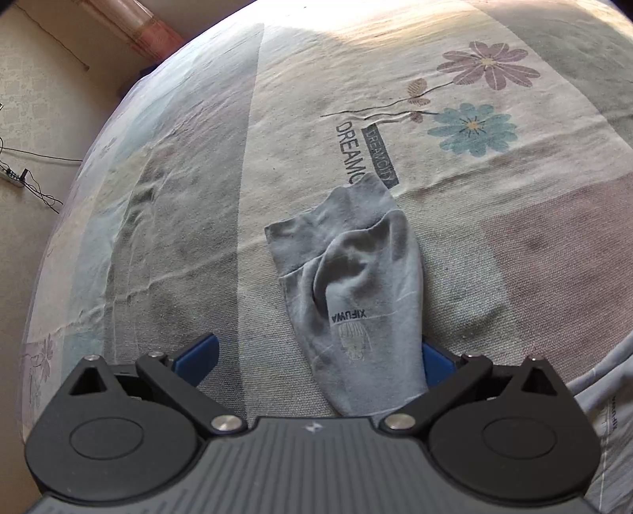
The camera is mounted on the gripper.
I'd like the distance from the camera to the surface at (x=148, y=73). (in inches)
63.6

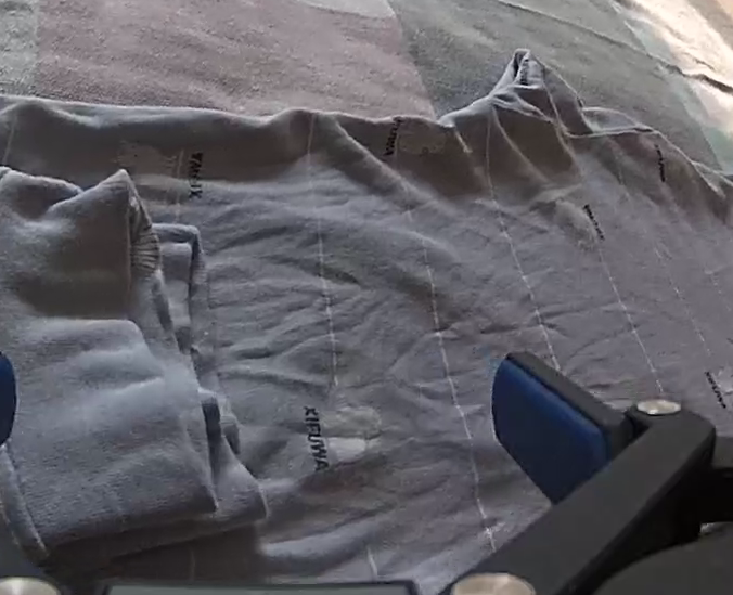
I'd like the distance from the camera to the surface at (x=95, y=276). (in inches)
7.5

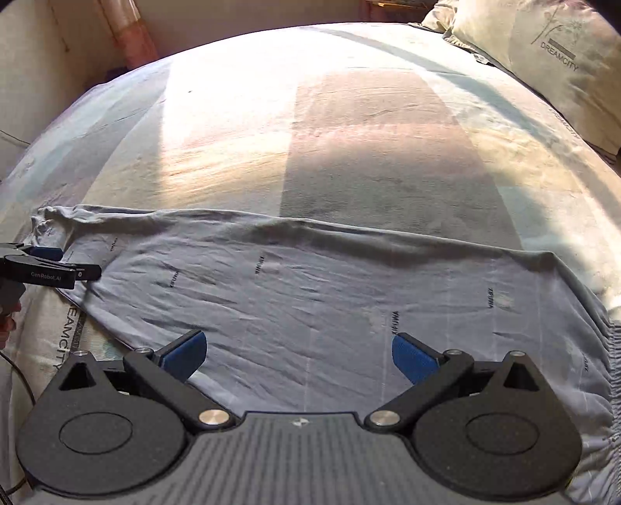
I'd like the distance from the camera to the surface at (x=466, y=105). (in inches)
14.4

